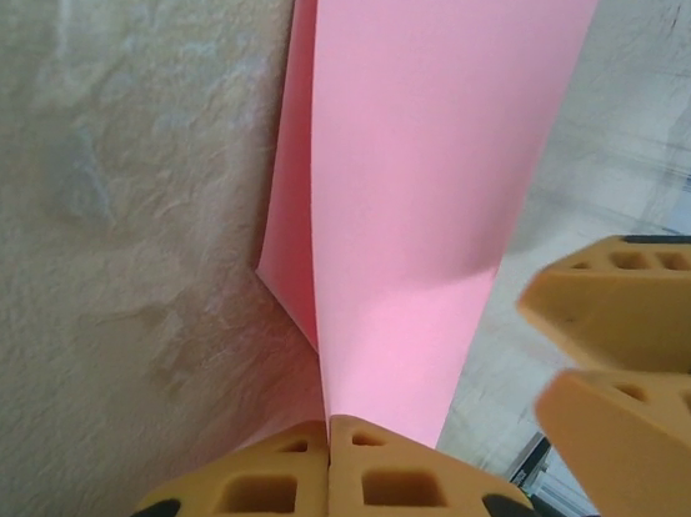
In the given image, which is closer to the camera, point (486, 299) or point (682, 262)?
point (682, 262)

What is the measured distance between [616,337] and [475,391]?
0.084 meters

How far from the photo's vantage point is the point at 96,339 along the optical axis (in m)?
0.060

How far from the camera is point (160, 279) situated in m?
0.064

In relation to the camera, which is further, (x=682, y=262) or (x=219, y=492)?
(x=682, y=262)

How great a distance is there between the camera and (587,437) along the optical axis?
0.106 metres

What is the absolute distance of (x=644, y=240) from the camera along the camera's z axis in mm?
155

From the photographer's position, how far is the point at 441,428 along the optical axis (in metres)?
0.195

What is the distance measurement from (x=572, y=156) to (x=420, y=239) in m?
0.101

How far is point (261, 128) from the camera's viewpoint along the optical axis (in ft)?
0.218

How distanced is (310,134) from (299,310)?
33 mm

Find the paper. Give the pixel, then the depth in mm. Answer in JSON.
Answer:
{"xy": [426, 151], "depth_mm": 101}

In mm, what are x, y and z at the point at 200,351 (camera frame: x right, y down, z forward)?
(-23, 15, 75)

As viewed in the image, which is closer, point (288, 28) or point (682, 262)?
point (288, 28)

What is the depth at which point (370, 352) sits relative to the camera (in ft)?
0.383

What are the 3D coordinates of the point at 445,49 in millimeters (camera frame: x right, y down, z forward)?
(19, -39, 91)

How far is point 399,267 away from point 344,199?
3.1 centimetres

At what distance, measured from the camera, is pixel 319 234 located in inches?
3.30
